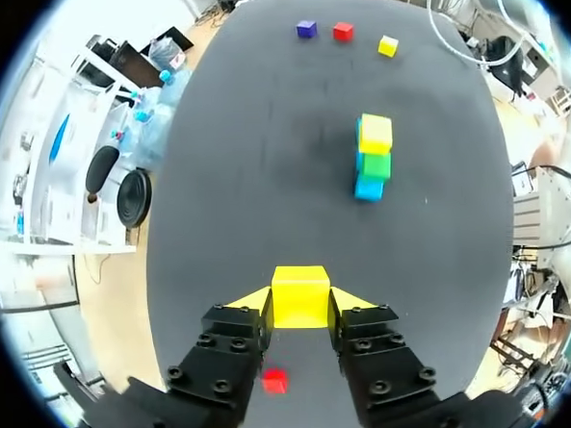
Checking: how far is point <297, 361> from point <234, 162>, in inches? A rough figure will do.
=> The distance is about 13 inches.
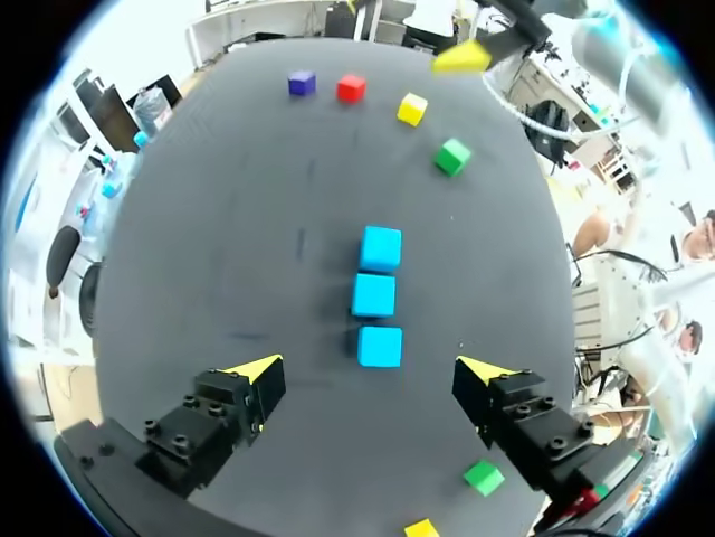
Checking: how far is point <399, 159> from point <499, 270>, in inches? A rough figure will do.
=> The distance is about 7 inches.
